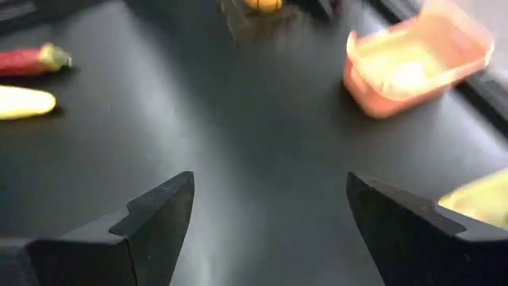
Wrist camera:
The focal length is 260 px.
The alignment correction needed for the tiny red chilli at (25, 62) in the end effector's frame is 33.6cm to the left and 3.3cm up.
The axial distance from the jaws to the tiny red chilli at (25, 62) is 28.5cm.
